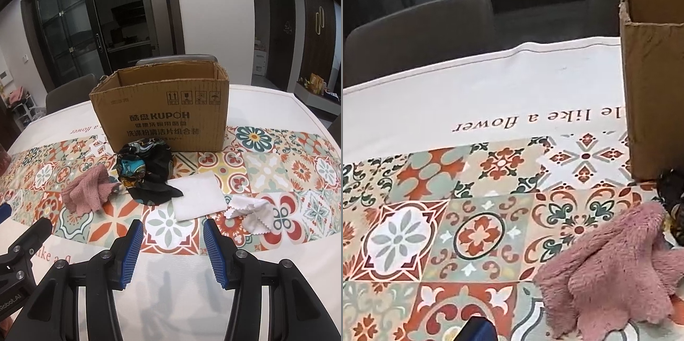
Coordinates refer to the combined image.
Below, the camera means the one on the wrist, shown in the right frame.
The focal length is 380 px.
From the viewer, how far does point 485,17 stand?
2.333 feet

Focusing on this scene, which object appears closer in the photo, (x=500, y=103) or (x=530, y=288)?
(x=530, y=288)

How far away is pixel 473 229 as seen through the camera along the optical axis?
34.8cm

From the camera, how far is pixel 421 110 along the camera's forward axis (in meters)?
0.578

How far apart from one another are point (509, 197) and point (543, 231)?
0.198 feet

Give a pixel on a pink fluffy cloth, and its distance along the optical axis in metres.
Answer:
(615,286), 0.230 metres

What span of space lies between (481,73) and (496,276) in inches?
16.11

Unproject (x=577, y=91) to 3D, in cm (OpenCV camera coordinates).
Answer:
(8.2, -10.6, 49.6)

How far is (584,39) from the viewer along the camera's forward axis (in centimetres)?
63.5

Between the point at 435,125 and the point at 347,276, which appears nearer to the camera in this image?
the point at 347,276

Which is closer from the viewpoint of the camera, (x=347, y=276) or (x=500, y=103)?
(x=347, y=276)

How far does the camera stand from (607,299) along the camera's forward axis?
0.235 metres

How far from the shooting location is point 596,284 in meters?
0.232

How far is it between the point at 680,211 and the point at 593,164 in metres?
0.122

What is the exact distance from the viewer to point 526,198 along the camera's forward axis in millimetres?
360

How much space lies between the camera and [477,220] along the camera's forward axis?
1.167 feet

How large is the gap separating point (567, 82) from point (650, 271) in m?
0.354

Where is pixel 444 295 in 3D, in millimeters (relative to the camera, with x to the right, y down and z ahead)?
(-61, 99, 300)
